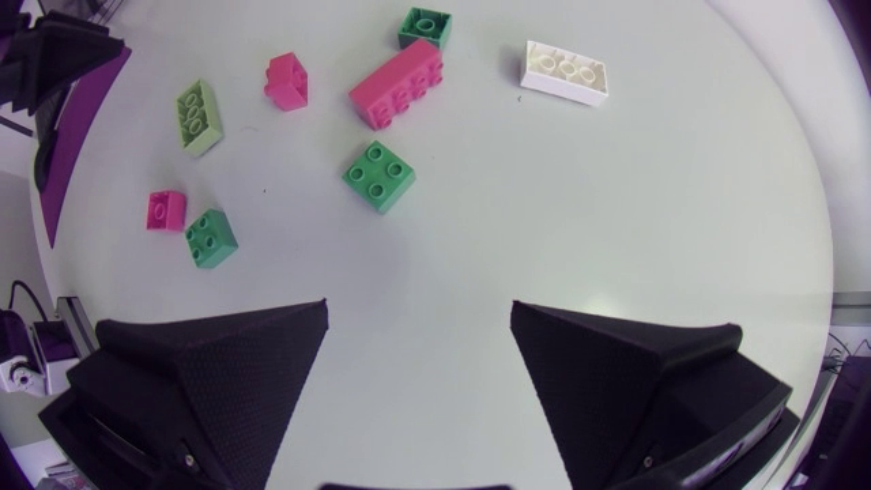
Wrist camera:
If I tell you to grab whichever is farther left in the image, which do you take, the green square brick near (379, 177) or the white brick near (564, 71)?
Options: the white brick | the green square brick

the green square brick

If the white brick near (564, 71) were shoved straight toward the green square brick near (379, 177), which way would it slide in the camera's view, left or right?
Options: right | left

left

